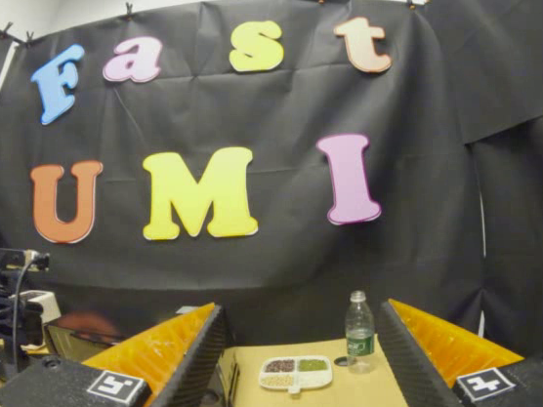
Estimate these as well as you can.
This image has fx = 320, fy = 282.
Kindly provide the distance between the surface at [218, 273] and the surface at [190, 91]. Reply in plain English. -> My estimate is 0.734 meters.
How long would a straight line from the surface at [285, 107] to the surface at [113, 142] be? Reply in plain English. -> Straight line: 0.634 meters.
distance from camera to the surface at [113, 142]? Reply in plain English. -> 1.010 meters, roughly.
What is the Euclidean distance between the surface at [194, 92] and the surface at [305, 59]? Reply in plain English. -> Around 0.439 meters.
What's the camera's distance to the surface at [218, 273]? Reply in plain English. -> Approximately 1.002 meters.
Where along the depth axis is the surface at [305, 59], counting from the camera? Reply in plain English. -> It's roughly 1.075 meters from the lens.
